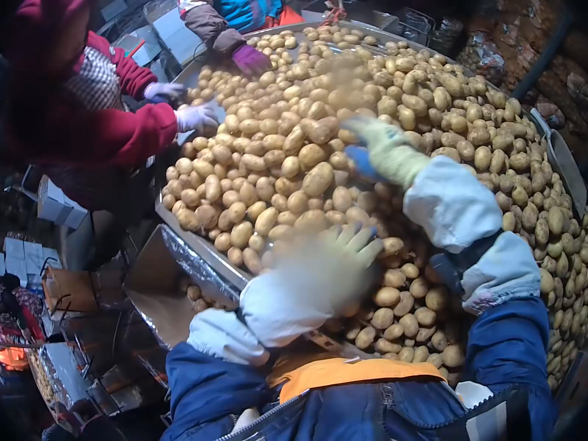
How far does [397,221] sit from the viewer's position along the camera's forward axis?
1.503 feet

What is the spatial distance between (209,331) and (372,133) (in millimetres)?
386

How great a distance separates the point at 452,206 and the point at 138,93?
97.9cm

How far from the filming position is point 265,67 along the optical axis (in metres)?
0.622

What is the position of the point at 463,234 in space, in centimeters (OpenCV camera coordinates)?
(21.1, 1.9, 22.3)

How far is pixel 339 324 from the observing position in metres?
0.431

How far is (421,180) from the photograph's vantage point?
257 mm

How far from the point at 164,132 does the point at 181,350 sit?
521 millimetres

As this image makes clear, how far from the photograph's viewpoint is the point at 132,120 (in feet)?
1.332

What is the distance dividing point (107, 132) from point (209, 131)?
34.1cm

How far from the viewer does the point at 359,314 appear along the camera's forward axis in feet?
1.420

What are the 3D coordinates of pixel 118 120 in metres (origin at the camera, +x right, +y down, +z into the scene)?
(-0.422, -0.238, 0.380)

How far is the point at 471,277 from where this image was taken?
0.213 m

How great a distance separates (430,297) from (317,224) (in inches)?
11.51

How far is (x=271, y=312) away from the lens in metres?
0.296

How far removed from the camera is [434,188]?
0.245m

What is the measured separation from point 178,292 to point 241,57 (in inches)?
34.12

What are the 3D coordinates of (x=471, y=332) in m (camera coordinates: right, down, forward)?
(0.205, 0.132, 0.175)
